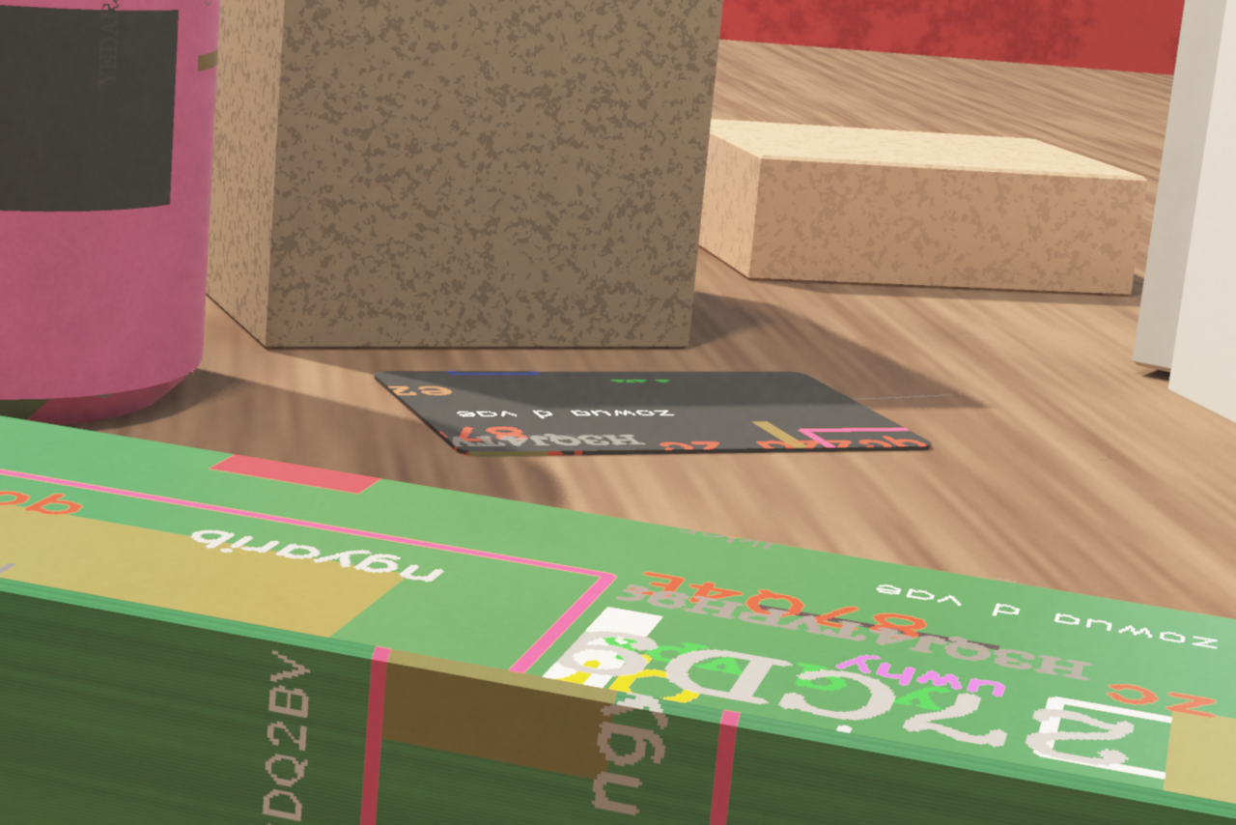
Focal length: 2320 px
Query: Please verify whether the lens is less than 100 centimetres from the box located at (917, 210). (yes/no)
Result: yes
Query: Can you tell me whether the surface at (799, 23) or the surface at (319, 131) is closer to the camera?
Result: Looks like the surface at (319, 131).
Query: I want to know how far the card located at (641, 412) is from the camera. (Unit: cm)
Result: Depth: 40.4 centimetres.
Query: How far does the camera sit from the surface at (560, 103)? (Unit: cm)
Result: About 43.8 centimetres.
